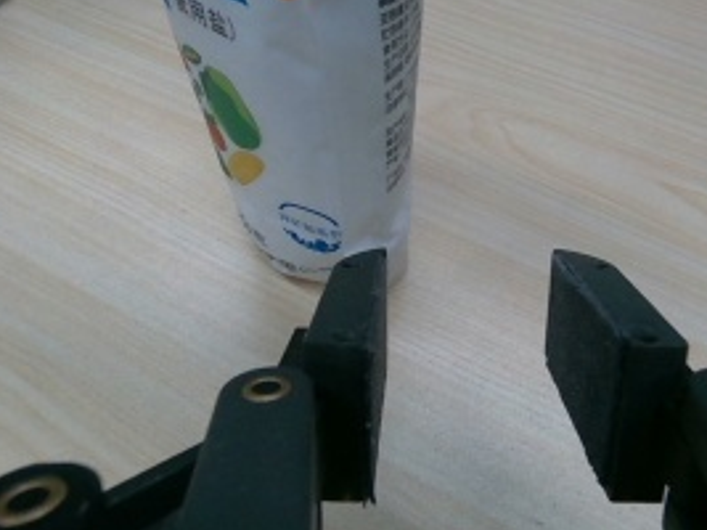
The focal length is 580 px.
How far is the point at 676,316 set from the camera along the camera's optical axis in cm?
17.8

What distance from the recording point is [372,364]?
7.7 centimetres

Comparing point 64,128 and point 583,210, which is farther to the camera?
point 64,128

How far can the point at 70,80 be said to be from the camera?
0.817 ft

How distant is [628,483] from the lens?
0.237 ft

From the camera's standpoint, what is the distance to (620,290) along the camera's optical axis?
8.0 cm

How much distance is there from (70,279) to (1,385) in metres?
0.036

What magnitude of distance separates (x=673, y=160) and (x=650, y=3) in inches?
5.55

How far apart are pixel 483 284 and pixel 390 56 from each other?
0.313 ft

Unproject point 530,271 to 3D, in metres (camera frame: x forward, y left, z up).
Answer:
(0.189, -0.060, -0.002)

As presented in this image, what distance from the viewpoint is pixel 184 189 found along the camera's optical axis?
0.211m

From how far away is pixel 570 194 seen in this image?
211 millimetres

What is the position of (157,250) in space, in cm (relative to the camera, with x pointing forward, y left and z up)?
(19.4, 6.2, 0.5)

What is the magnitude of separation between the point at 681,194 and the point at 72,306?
8.53 inches

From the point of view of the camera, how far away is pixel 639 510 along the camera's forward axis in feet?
0.457

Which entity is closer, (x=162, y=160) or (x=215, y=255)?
(x=215, y=255)

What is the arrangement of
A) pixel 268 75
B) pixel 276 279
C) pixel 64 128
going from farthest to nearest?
1. pixel 64 128
2. pixel 276 279
3. pixel 268 75

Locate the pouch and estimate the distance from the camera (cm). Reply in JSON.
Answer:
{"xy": [295, 88], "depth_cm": 10.9}
